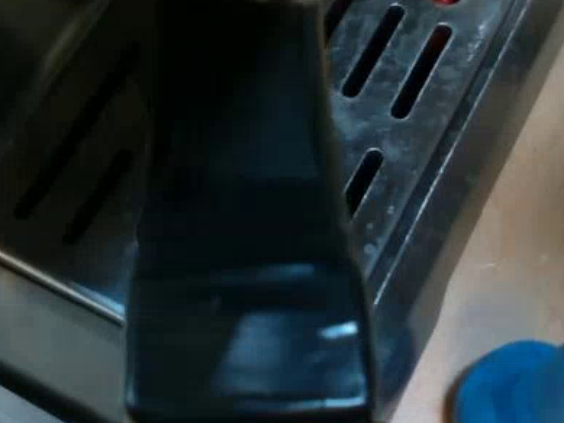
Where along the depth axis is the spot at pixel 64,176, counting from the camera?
243 mm
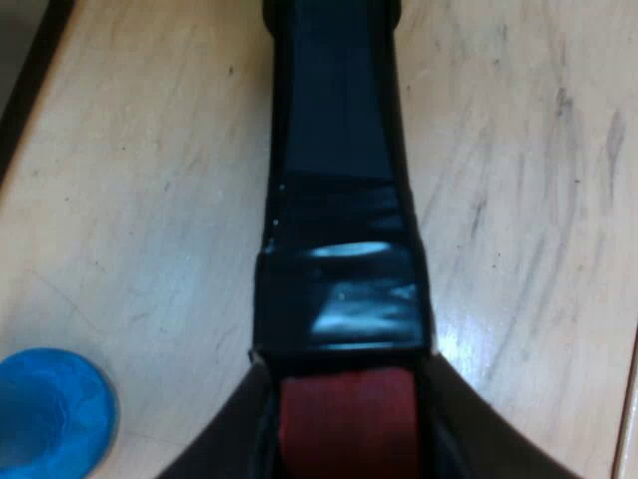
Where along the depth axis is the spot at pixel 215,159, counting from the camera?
241 mm
